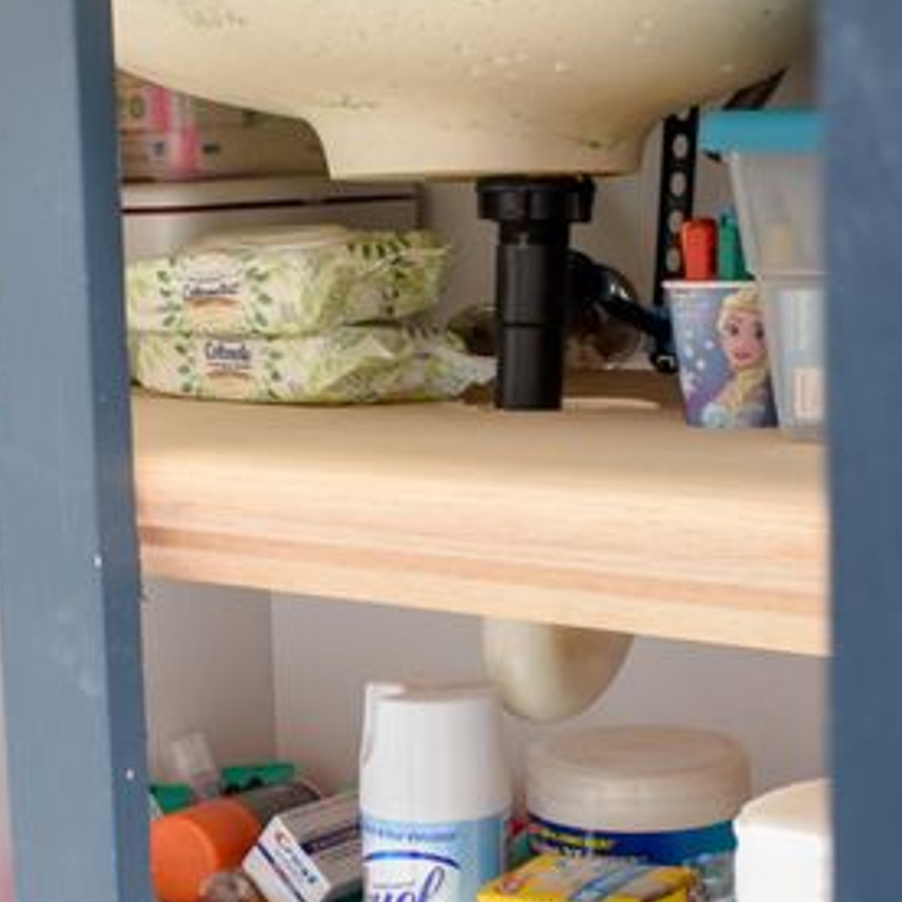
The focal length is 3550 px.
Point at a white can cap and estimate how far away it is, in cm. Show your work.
Location: (638, 779)
Opposite edges: (531, 779), (746, 779)
Size in pixels = 746 - 531 = 215 px
True size ≈ 10.0 cm
Distance = focal length × true size / size in pixels = 3550 × 10.0 / 215 = 165.1 cm
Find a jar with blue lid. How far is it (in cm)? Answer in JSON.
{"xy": [661, 831], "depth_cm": 163.1}
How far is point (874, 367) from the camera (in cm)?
102.0
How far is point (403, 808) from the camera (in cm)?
158.8
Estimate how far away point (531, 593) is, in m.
1.309
